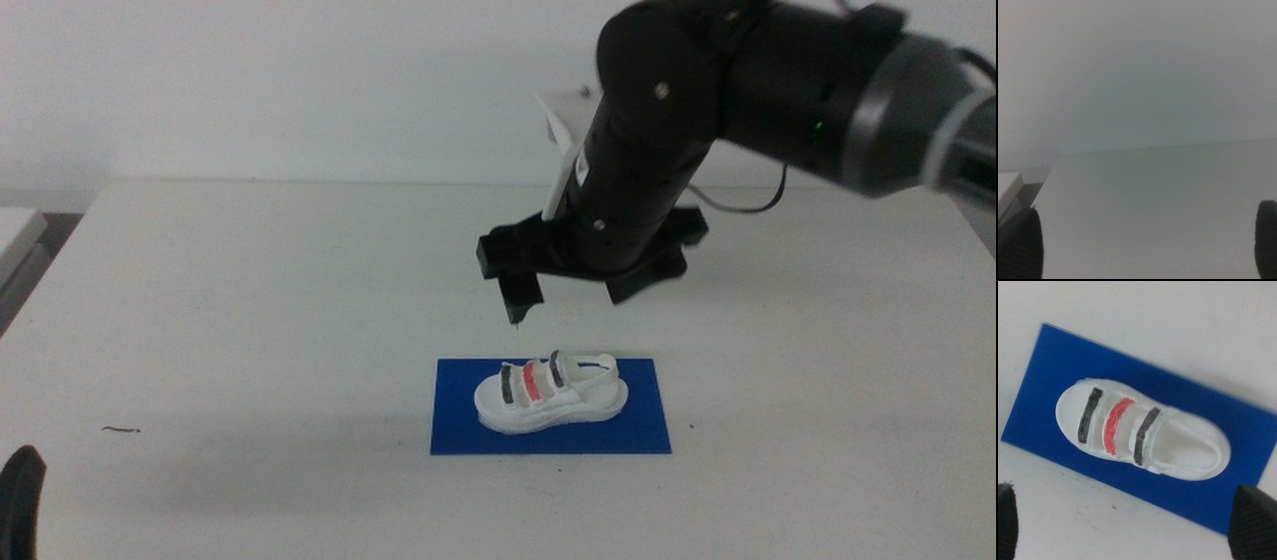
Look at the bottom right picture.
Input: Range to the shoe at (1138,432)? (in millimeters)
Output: 224 mm.
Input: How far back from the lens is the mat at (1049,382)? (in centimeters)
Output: 26.6 cm or so.
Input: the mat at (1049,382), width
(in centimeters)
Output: Close to 9.4 cm.
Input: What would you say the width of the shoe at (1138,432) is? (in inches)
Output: 1.8 in or so.
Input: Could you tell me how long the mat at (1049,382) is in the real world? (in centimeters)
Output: Probably 19.0 cm.
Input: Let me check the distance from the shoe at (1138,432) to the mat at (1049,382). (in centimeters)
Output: Looks like 8.5 cm.
